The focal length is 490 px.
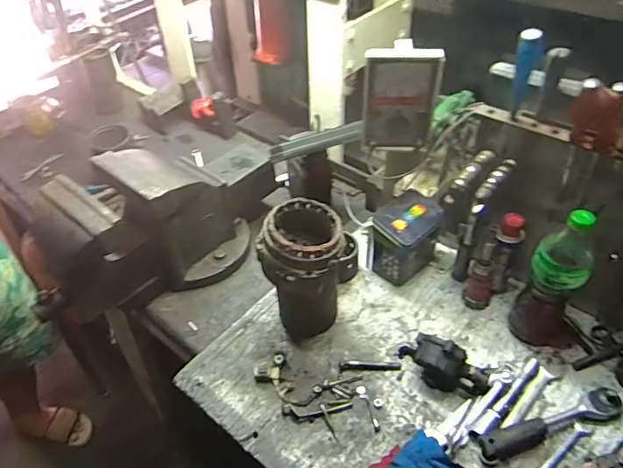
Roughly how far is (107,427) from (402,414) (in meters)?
1.303

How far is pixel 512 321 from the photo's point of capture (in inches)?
35.40

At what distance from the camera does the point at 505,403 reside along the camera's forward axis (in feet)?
2.572

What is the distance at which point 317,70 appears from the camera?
1300 millimetres

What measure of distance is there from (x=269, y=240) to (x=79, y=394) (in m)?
1.352

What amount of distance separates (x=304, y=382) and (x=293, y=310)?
0.129 meters

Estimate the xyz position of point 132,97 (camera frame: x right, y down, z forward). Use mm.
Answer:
(-618, -468, 1656)

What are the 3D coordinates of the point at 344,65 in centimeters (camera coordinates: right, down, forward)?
(8.3, -43.3, 127.1)

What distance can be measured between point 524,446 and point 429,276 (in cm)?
36.5

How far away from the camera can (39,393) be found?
1.637 meters

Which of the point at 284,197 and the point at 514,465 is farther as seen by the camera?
the point at 284,197

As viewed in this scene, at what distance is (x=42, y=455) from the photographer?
1.621 m

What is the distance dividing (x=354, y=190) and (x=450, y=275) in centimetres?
36.5

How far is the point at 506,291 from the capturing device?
3.221 ft

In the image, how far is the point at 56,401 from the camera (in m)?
1.686

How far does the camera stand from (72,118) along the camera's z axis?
5.224 feet

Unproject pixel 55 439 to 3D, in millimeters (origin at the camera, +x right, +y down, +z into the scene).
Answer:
(-898, 719, 1645)

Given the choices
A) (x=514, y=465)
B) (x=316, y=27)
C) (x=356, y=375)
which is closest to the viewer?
(x=514, y=465)

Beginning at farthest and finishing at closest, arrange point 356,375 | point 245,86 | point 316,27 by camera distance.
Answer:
point 245,86, point 316,27, point 356,375

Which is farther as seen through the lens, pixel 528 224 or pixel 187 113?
pixel 187 113

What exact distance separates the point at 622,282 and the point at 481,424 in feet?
1.097

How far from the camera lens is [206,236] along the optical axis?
1035 millimetres

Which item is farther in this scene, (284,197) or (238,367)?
(284,197)
